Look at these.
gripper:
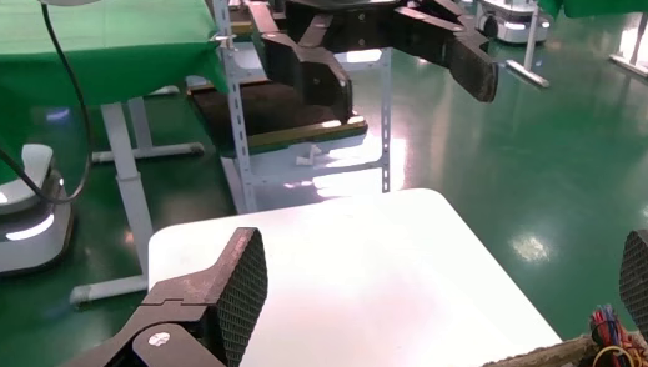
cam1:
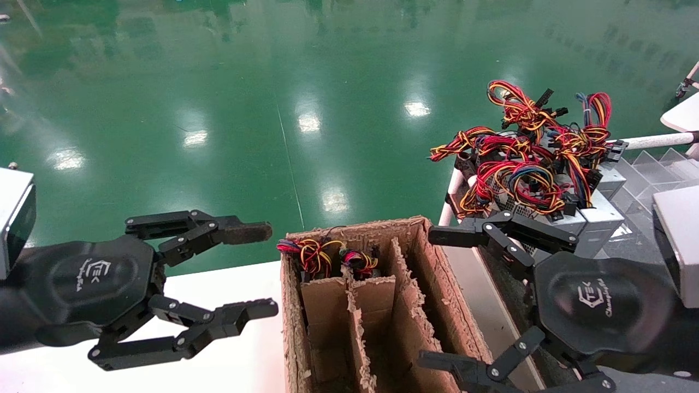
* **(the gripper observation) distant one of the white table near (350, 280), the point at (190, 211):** point at (190, 211)
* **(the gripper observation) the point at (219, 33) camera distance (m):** 1.48
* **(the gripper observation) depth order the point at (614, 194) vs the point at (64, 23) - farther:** point at (614, 194)
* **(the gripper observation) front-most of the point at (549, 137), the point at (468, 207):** point at (468, 207)
